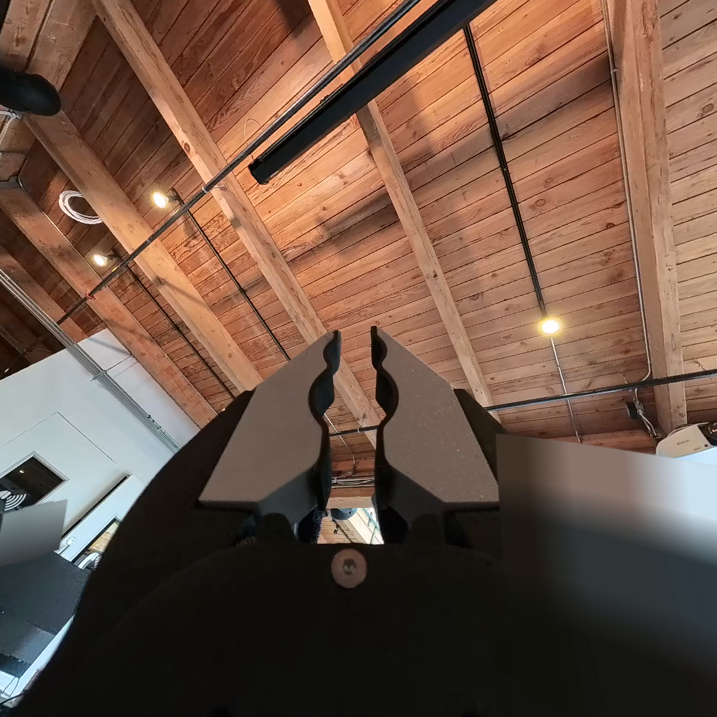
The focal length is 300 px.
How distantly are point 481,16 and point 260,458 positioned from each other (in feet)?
8.163

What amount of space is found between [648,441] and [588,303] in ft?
4.352

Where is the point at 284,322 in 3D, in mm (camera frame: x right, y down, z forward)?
(-776, -383, 3165)

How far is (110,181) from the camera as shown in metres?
2.828

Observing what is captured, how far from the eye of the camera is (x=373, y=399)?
134.35 inches

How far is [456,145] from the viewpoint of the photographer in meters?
1.932

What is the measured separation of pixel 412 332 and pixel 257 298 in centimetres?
161.9

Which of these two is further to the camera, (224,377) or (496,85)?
(224,377)

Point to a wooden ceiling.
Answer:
[384, 196]

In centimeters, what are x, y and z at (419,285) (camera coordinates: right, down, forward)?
(51.0, -61.3, 251.4)

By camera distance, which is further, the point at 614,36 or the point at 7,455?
the point at 7,455

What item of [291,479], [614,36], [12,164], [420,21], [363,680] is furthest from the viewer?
[12,164]

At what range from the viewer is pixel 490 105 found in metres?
1.750

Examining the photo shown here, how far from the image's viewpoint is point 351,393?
3.095 metres

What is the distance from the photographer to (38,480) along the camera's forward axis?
326.9cm

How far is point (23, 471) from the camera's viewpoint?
3205mm

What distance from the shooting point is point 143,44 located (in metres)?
2.075

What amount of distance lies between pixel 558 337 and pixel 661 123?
53.70 inches
